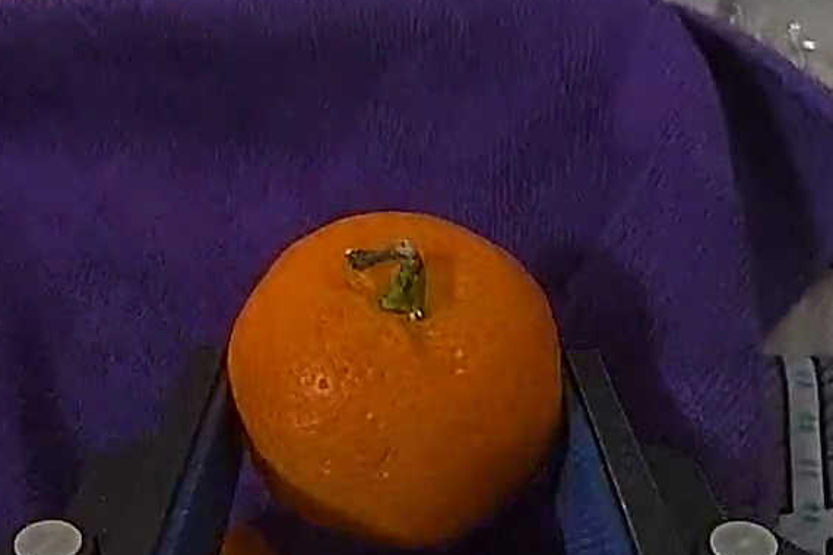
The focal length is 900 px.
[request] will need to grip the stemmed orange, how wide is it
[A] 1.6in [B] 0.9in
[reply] [A] 1.6in
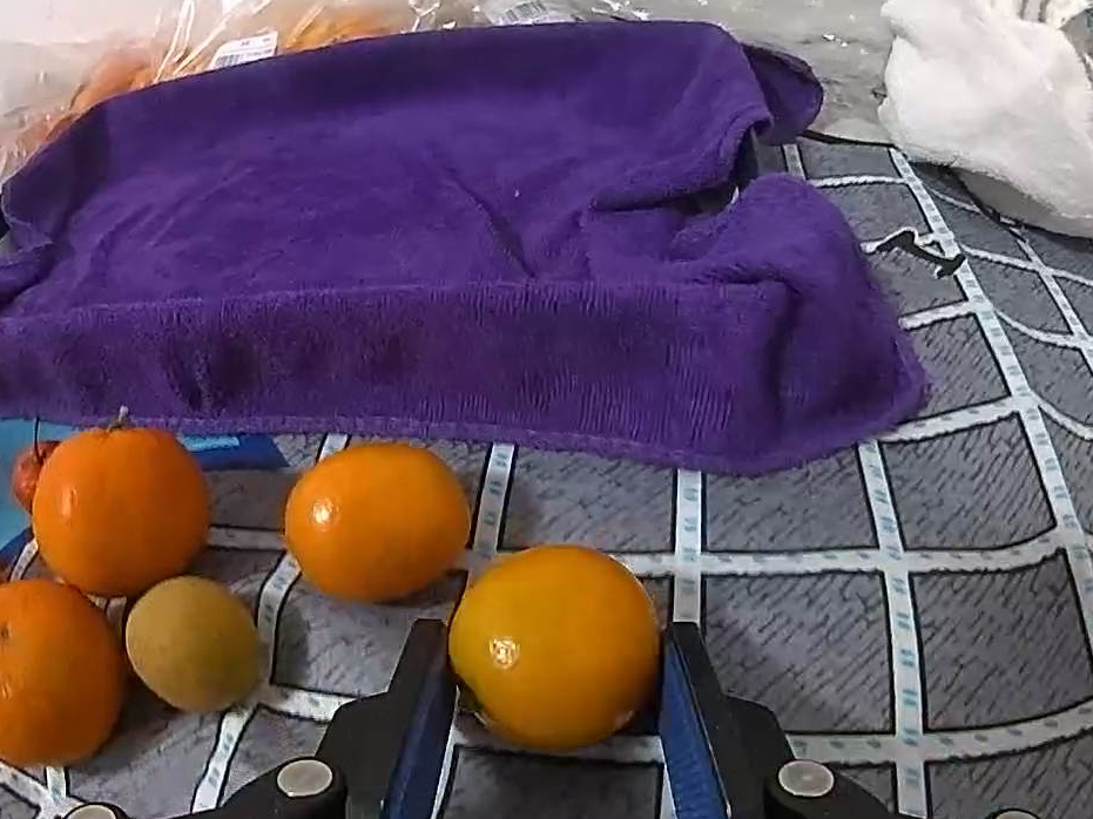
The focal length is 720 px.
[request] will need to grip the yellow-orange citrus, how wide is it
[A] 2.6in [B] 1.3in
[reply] [B] 1.3in
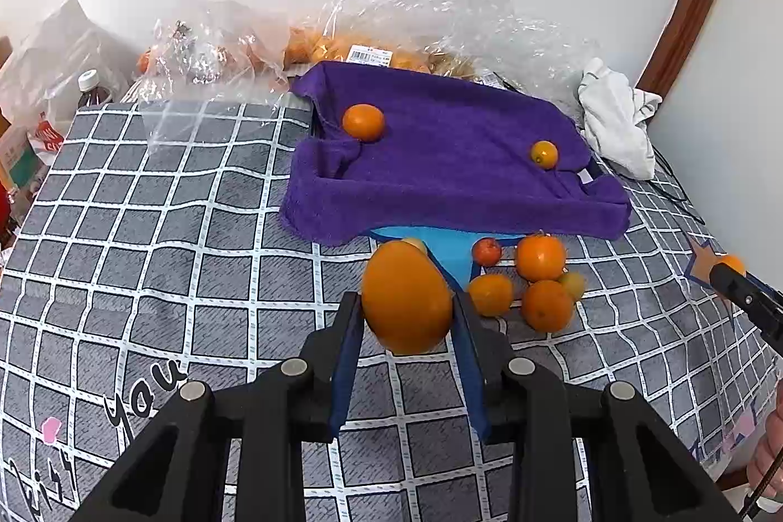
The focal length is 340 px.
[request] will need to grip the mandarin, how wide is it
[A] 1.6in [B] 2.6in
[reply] [A] 1.6in
